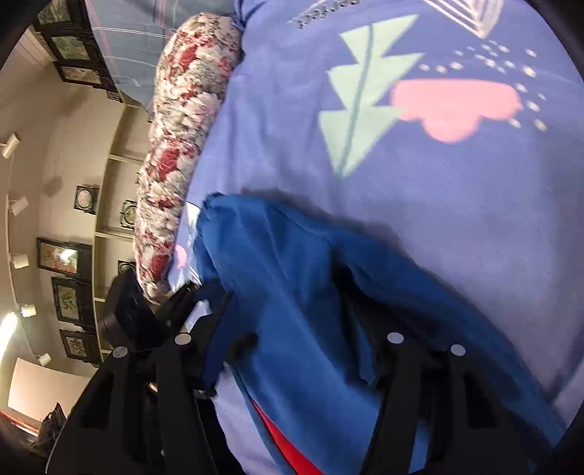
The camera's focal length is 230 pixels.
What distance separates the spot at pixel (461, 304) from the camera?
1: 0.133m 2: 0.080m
2
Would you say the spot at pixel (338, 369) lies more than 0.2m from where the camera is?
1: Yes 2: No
2
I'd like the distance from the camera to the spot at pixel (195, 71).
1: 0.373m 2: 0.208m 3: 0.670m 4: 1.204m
1
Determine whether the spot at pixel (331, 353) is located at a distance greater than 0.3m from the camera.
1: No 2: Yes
1
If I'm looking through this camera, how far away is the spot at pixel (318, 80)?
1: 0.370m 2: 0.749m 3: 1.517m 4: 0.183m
4
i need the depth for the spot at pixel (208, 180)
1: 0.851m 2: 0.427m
2
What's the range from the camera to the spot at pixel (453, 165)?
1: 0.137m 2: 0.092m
2
